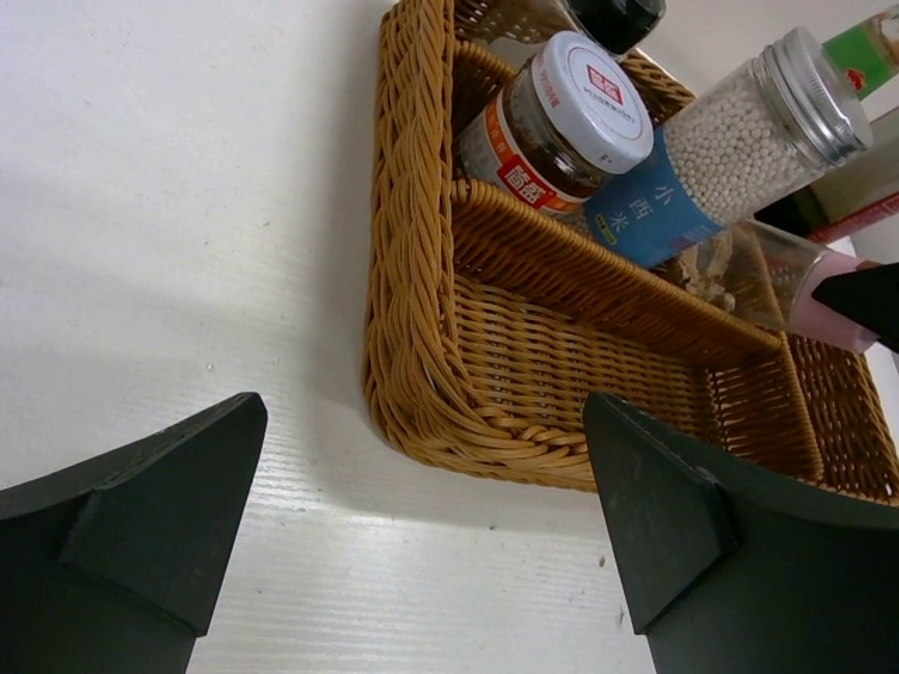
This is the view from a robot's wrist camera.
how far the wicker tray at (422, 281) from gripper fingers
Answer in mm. About 54 mm.
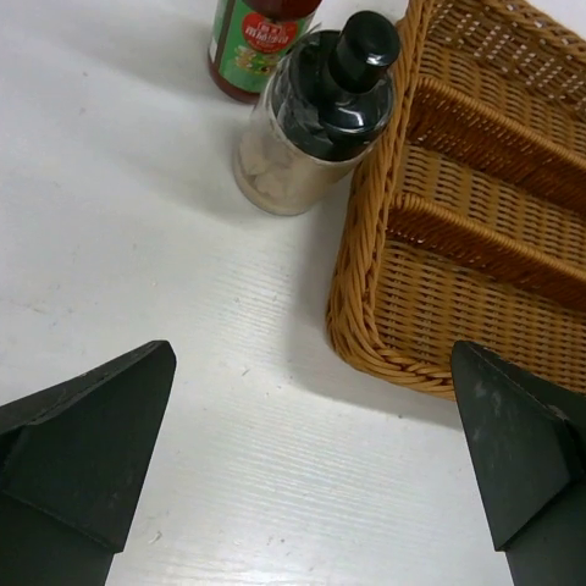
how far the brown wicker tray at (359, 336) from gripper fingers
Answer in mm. About 107 mm.
